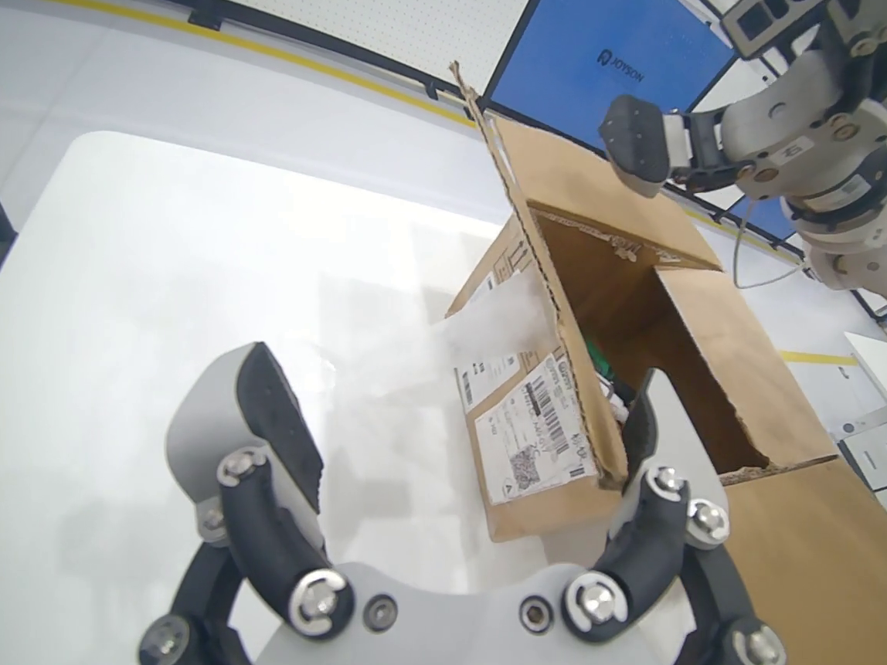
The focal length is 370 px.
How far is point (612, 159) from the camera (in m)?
0.198
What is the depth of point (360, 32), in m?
1.859
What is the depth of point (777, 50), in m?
0.210
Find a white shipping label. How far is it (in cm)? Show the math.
Pixel: (533, 446)
Edge pixels: (516, 385), (543, 489)
Span in the image = √((543 − 516)² + (489 − 385)²) = 107 px
Actual span ≈ 7.3 cm
Depth = focal length × actual span ÷ span in the image = 370 × 7.3 ÷ 107 = 25.2 cm
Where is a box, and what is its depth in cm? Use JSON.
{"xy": [626, 269], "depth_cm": 39.8}
